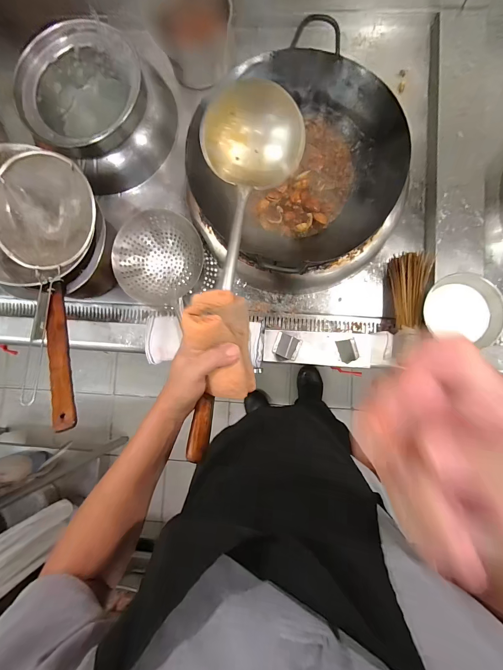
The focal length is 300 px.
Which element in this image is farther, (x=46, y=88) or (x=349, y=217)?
(x=46, y=88)

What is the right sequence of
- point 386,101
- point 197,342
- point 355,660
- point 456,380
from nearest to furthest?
point 456,380 → point 355,660 → point 197,342 → point 386,101

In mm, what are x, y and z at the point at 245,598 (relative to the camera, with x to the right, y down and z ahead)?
(-4, 183, 208)

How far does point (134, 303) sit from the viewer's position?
835mm

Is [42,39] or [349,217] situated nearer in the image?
[349,217]

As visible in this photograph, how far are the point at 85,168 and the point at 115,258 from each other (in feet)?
0.776

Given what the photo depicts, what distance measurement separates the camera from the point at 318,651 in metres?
0.178

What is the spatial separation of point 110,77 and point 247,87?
0.506 metres

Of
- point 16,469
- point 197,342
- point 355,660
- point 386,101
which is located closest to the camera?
point 355,660

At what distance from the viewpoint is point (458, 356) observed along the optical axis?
148 millimetres

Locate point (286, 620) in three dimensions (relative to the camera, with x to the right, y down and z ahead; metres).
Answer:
(0.023, 0.187, 0.196)

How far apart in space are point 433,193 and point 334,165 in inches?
11.34

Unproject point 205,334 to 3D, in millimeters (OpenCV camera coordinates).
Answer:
(-49, 0, 322)

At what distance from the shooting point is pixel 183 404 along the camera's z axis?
0.363 metres

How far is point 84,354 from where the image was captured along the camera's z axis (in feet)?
4.867

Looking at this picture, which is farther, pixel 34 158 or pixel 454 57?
pixel 454 57

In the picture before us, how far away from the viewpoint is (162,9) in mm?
697

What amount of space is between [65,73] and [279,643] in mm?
1068

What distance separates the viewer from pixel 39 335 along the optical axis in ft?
1.969

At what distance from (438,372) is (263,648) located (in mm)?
187

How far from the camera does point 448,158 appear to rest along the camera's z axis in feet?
2.462

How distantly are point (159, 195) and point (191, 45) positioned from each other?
14.25 inches

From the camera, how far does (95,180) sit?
31.00 inches
